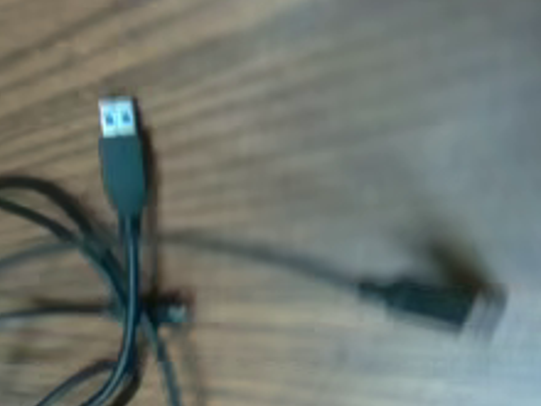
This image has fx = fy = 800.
What is the direct line distance between the surface at (232, 114) and the surface at (170, 402)?
Answer:
Roughly 12.9 centimeters in a straight line.
What is the direct line distance between the surface at (175, 242) and the surface at (242, 303)?
Answer:
Roughly 3.4 centimeters in a straight line.
What is the direct line distance between the surface at (308, 151) and the surface at (180, 316)?
Answer:
Roughly 8.7 centimeters in a straight line.
Depth to the surface at (242, 303), please.
Answer:
The depth is 29.8 centimeters.
What's the distance to the surface at (308, 151) from the camera position?
Answer:
About 26.9 centimeters.
What depth does the camera see the surface at (175, 242) at?
Answer:
That's 30.0 centimeters.
Quick one: depth of the surface at (232, 114)?
Answer:
It's about 27.4 centimeters away.
What is the depth value of the surface at (180, 316)?
Answer:
About 30.9 centimeters.
